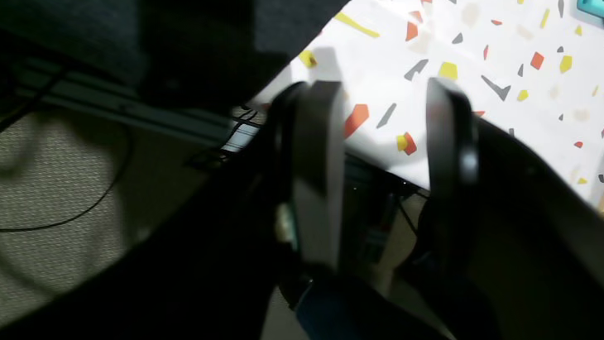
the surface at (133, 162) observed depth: 91.7 cm
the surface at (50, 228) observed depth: 89.8 cm
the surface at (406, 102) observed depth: 23.6 cm
